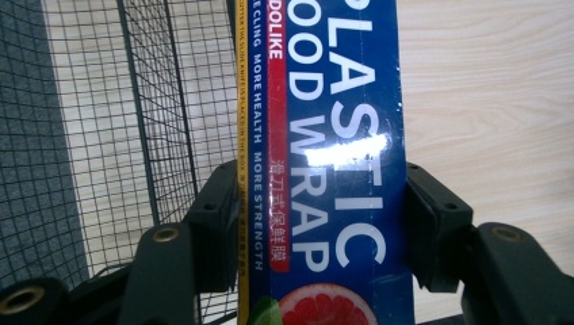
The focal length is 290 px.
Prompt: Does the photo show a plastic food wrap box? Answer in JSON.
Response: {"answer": true}

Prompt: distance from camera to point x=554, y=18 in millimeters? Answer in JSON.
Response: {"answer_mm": 385}

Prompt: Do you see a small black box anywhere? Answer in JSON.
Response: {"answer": false}

